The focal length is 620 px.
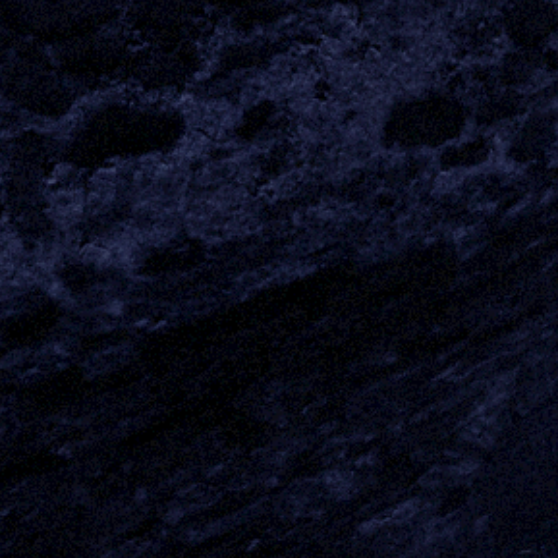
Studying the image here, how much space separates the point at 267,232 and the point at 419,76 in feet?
2.18

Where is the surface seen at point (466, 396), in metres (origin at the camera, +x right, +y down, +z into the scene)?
(0.75, 0.47, 2.37)

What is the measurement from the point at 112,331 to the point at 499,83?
1.41m

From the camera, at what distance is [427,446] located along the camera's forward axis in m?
2.39

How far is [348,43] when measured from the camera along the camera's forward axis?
67.3 inches

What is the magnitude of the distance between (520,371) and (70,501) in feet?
5.54

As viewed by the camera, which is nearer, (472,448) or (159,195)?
(159,195)

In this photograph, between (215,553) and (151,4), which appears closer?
(151,4)

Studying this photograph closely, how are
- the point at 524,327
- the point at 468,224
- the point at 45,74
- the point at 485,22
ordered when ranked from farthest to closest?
the point at 524,327 > the point at 468,224 > the point at 485,22 > the point at 45,74

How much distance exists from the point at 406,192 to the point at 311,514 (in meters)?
1.21

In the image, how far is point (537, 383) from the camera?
2520 mm

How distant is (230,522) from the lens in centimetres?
214

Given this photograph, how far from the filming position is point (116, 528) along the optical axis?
77.9 inches

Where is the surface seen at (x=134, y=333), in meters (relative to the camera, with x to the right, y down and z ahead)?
(-0.37, 0.14, 1.78)

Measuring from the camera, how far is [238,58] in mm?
1624

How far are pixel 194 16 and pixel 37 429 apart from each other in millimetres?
1140

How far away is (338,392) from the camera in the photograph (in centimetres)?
212

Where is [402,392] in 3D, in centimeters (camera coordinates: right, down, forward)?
(46, 42, 224)

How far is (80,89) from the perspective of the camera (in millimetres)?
1534

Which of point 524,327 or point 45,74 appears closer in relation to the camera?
point 45,74

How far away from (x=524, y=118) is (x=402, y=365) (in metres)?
0.97

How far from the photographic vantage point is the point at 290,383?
2035 millimetres

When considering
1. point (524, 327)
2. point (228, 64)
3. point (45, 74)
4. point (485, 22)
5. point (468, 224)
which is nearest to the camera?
point (45, 74)
